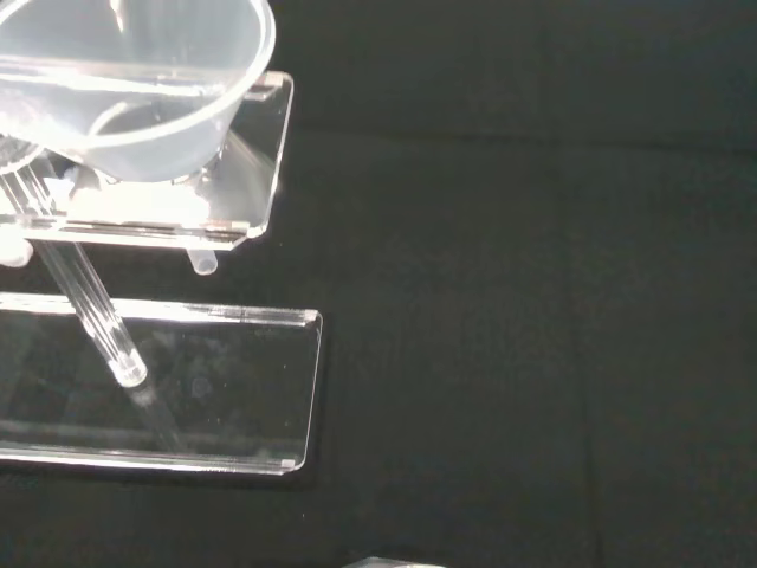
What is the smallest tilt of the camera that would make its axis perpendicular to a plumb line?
55°

